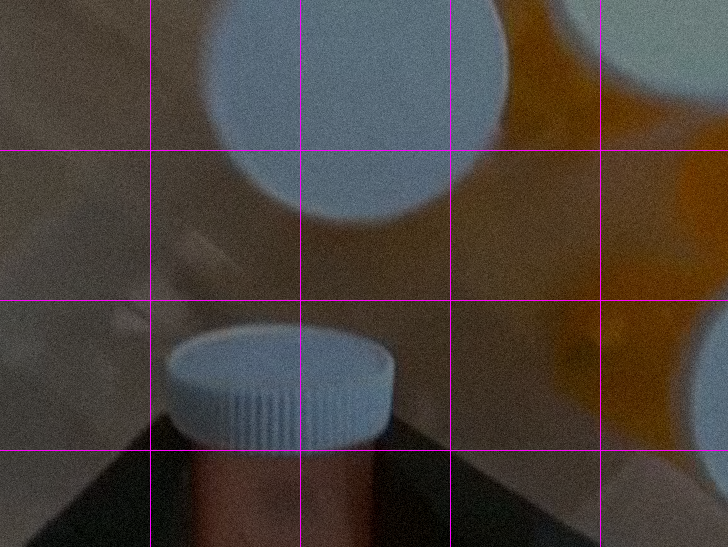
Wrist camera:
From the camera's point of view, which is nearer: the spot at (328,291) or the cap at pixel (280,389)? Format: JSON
{"value": "cap at pixel (280,389)"}
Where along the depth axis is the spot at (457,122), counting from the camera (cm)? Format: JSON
{"value_cm": 12.1}
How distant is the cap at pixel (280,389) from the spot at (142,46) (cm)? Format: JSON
{"value_cm": 12.4}
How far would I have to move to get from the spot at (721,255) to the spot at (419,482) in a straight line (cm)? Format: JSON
{"value_cm": 13.2}
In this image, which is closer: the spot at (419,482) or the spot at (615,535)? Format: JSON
{"value": "spot at (419,482)"}
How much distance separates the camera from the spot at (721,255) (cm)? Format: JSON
{"value_cm": 19.2}
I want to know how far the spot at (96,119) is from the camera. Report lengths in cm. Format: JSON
{"value_cm": 18.4}
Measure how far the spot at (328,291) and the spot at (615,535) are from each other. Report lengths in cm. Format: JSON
{"value_cm": 8.5}
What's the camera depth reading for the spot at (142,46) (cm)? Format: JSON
{"value_cm": 18.4}
